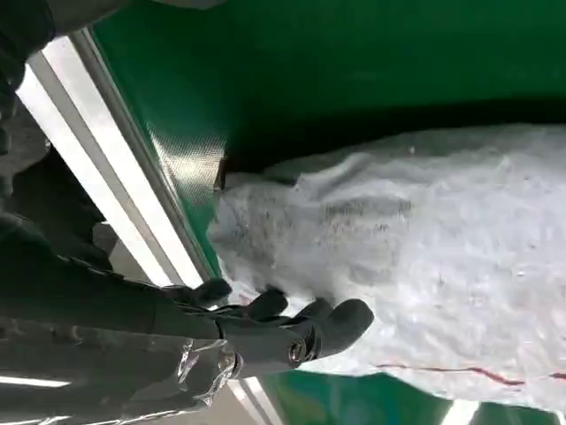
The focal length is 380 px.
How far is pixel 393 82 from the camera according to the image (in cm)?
24.1

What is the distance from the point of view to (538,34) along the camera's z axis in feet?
0.69

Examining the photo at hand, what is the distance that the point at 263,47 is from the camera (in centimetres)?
23.5

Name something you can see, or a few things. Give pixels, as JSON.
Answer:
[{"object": "parcel", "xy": [469, 256]}]

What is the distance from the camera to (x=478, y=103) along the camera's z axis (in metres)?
0.24

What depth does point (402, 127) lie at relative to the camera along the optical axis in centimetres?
26.4

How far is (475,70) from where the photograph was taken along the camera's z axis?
0.751 ft

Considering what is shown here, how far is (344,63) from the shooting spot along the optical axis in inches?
9.30

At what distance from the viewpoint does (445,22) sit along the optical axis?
0.21m
